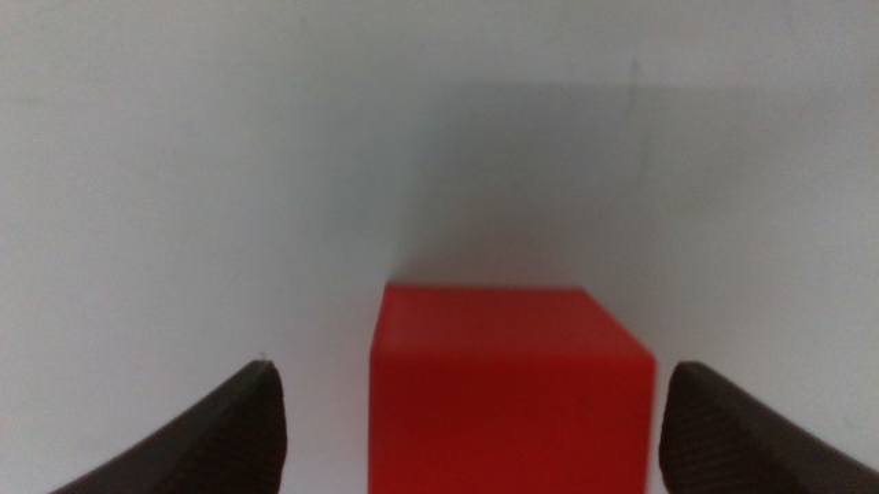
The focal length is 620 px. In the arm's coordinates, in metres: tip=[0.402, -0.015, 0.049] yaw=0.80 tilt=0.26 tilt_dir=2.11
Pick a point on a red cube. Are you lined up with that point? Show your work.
Red cube: at (508, 384)
Spot straight below the gripper: (468, 417)
Gap right in the image ~ 0.005 m
Gap up in the image ~ 0.011 m
Image right, in the arm's axes = (cos(yaw), sin(yaw)) = (cos(0.80), sin(0.80)) = (0.697, 0.717)
Image up, in the arm's axes = (-sin(yaw), cos(yaw)) = (-0.717, 0.697)
Move = gap right * image right + gap up * image up = 0.005 * (0.697, 0.717) + 0.011 * (-0.717, 0.697) = (-0.004, 0.011) m
Target = tip + move = (0.402, -0.015) + (-0.004, 0.011) = (0.398, -0.004) m
Distance to move = sqrt((-0.004)**2 + 0.011**2) = 0.012 m
Lined up (within 0.02 m)? 0.012 < 0.02, so yes
